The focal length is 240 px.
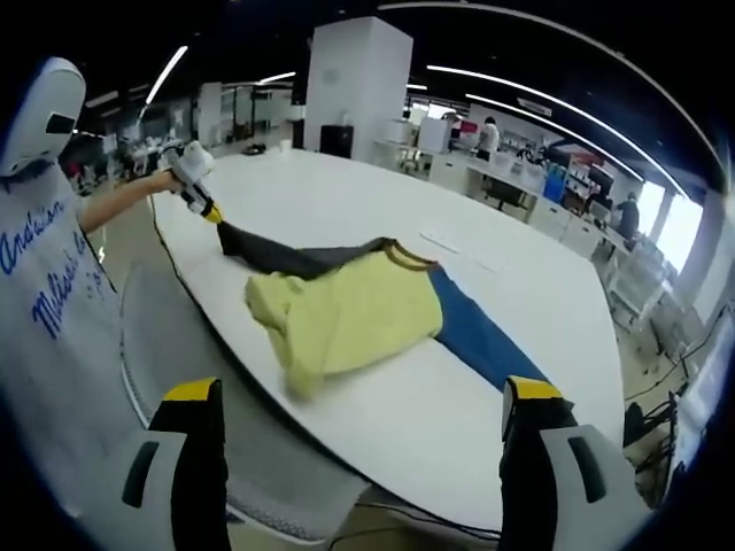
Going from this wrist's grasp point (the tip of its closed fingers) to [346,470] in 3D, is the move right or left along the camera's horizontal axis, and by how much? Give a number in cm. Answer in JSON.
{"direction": "left", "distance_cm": 3.2}

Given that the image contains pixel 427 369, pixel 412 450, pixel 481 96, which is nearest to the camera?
pixel 412 450

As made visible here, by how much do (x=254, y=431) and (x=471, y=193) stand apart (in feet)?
9.76

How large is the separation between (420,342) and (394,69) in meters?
3.54

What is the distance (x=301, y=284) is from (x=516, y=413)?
1.390ft

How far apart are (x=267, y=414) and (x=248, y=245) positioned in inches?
14.50

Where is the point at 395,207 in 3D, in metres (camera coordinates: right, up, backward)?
(0.117, 0.253, -0.849)

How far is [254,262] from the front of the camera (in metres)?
0.50

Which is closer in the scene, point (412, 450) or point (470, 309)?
point (412, 450)

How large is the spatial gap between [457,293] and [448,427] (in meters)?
0.30

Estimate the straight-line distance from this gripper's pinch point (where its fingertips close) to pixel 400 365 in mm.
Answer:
246

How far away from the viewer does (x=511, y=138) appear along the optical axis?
195.40 inches

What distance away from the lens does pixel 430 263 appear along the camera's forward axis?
1.886 ft

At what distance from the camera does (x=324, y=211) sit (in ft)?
2.49

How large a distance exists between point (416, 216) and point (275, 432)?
75.0cm

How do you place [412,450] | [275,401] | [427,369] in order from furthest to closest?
[427,369] → [275,401] → [412,450]

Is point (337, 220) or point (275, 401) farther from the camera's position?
point (337, 220)

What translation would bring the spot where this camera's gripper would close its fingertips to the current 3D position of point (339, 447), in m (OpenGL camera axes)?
(-0.041, -0.156, -0.119)

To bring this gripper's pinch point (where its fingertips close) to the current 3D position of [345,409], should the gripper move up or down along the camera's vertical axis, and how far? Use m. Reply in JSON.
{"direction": "down", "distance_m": 0.122}

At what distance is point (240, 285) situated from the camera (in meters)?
0.45

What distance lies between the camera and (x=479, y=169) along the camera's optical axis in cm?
207.6

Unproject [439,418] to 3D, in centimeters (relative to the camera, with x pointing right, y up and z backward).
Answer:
(10.6, -19.8, -28.6)

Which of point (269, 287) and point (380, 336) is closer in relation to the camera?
point (380, 336)

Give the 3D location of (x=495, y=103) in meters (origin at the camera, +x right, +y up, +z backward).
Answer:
(3.657, 4.795, -4.698)

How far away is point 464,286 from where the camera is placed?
0.53 meters

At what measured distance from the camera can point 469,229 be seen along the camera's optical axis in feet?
2.60

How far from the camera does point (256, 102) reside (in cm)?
472.8
